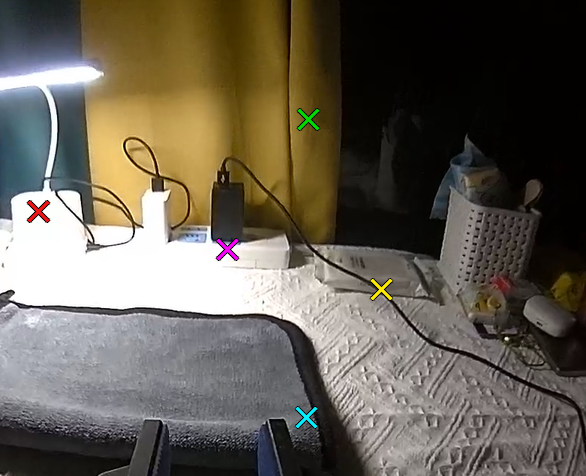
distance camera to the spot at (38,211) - 51 centimetres
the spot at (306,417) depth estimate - 29 centimetres
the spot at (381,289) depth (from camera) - 52 centimetres
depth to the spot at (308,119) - 55 centimetres
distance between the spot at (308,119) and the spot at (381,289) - 22 centimetres
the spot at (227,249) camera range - 55 centimetres
